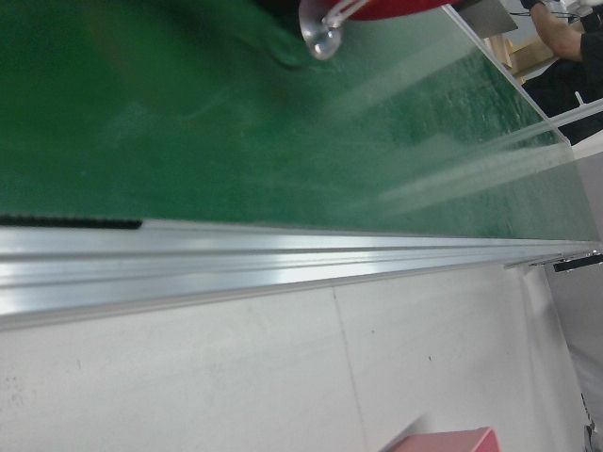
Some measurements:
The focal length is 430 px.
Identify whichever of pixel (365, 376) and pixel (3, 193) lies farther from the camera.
Pixel (365, 376)

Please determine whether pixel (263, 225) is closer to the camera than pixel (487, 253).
Yes

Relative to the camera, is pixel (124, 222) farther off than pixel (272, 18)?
No

